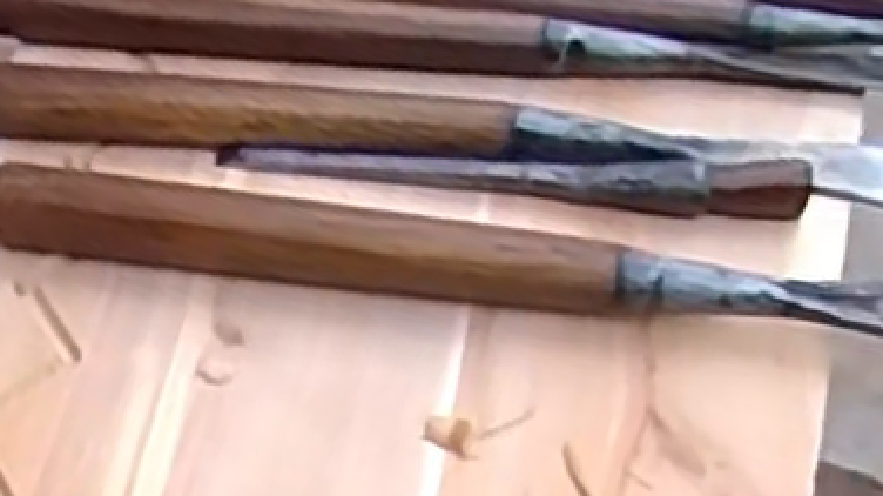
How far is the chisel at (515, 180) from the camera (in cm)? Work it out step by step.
Opposite edges: (224, 165), (809, 176)
Actual size ≈ 14.4 cm
Size in the image = √((809 − 224)² + (176 − 165)²) = 585 px
Focal length ≈ 1550 px
Distance from the camera = focal length × actual size / size in the image = 1550 × 14.4 / 585 = 38.2 cm
